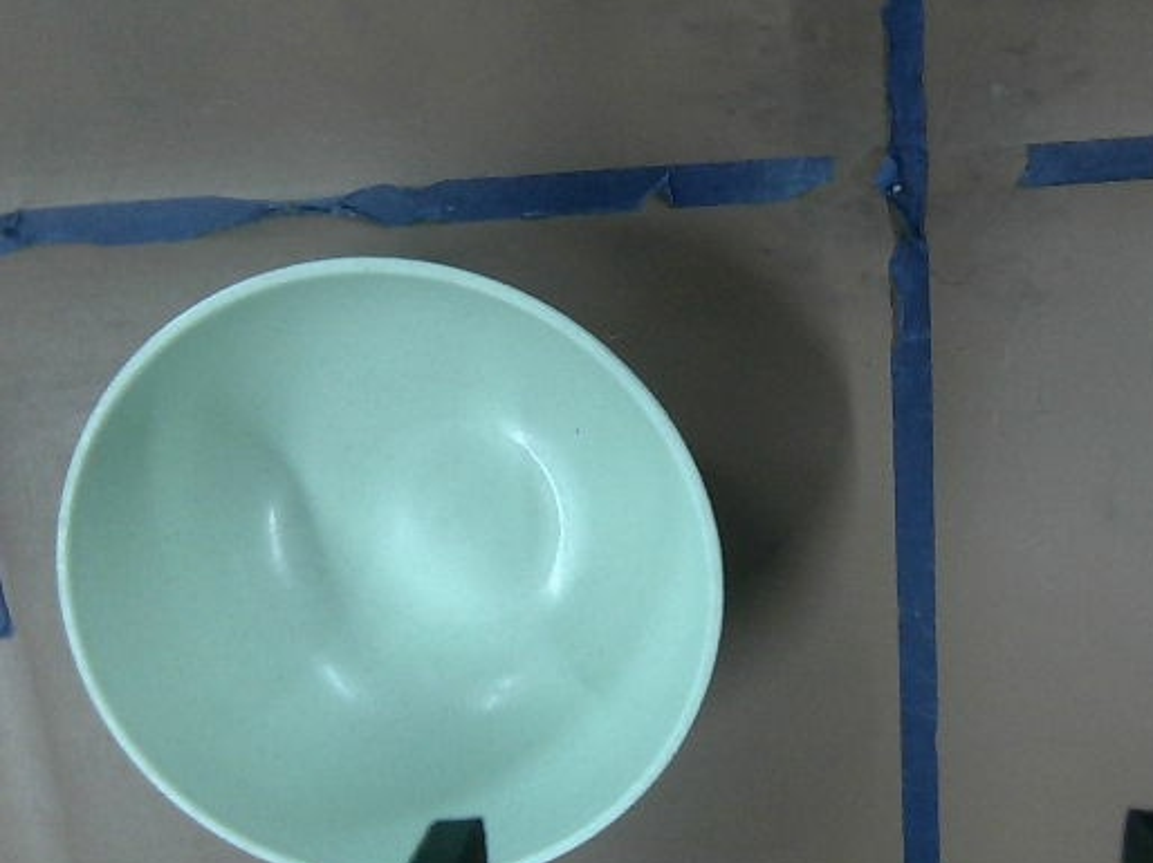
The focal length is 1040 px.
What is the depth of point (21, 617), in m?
0.272
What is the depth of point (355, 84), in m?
0.243
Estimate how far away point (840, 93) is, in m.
0.244
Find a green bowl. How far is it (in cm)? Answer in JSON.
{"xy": [391, 565], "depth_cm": 26.5}
